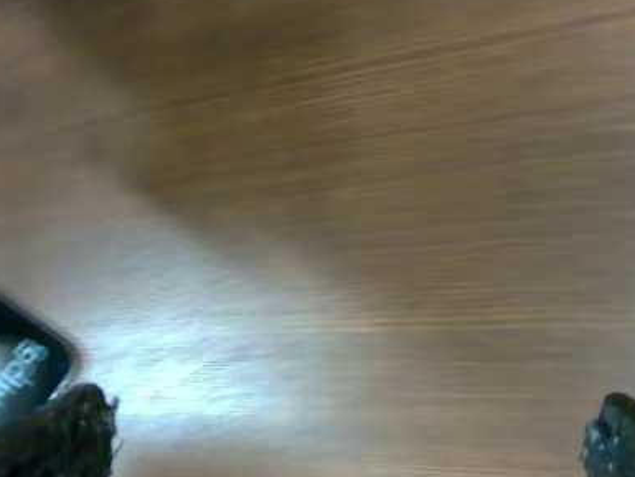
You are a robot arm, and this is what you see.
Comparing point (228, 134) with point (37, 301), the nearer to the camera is point (228, 134).
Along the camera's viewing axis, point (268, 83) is twenty-two centimetres out.
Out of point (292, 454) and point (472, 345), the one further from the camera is point (292, 454).
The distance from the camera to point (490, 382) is twenty-one centimetres.
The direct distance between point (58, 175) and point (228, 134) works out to ten centimetres.
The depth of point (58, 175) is twenty-seven centimetres.
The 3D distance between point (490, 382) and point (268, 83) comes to fifteen centimetres.
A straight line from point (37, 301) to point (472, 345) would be twenty-three centimetres long.
